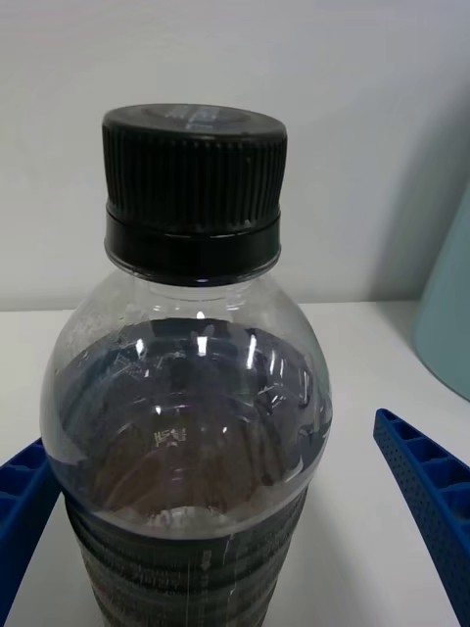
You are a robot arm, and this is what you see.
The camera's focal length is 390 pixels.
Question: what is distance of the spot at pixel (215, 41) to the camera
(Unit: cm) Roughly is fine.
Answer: 24

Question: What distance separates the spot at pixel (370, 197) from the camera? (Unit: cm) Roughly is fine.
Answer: 31

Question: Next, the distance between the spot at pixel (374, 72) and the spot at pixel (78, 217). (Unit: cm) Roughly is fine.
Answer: 23

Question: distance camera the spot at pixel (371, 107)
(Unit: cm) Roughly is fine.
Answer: 27

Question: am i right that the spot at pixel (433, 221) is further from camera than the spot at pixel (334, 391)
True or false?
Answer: True.

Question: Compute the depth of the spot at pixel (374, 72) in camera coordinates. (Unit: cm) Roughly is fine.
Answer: 26

